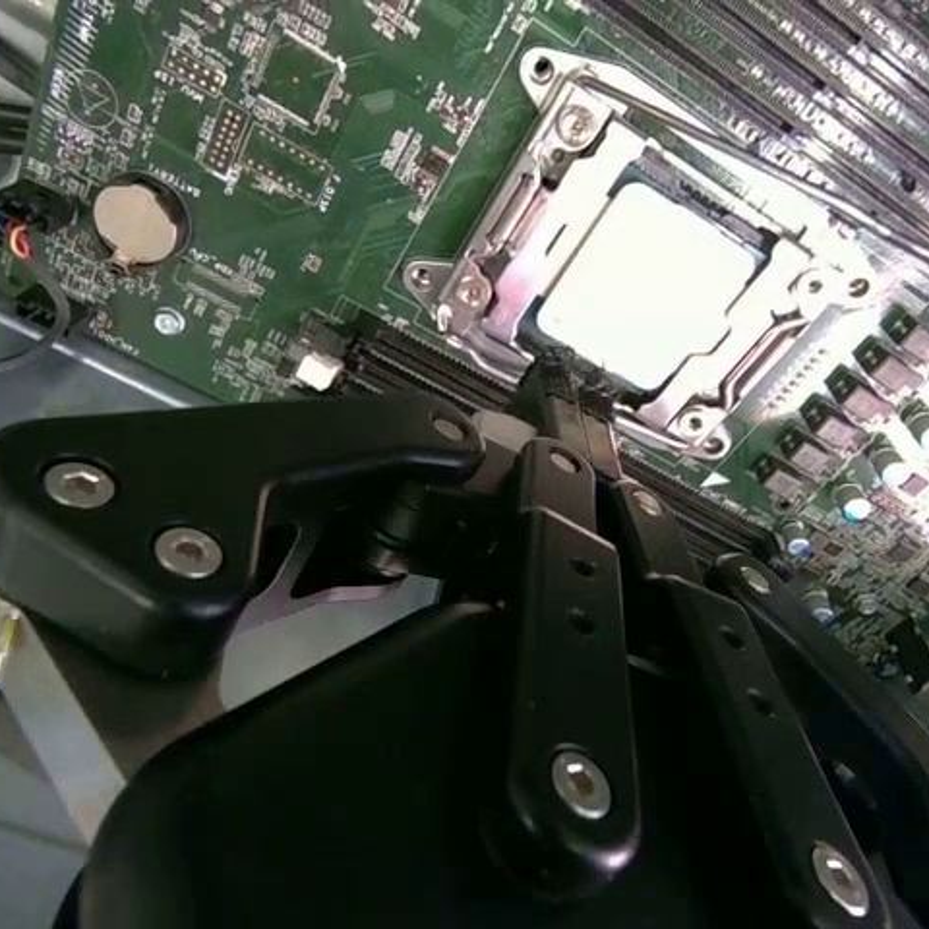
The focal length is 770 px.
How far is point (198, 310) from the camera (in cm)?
20.2
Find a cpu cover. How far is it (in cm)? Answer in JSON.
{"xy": [511, 221], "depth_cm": 17.9}
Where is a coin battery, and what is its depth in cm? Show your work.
Position in the image: (140, 221)
Edge pixels: (99, 237), (181, 201)
Size in the image = √((181 - 99)² + (237 - 201)²) = 90 px
Actual size ≈ 2.2 cm
Depth = focal length × actual size / size in the image = 770 × 2.2 / 90 = 18.8 cm
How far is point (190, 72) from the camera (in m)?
0.170
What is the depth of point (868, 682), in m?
0.104
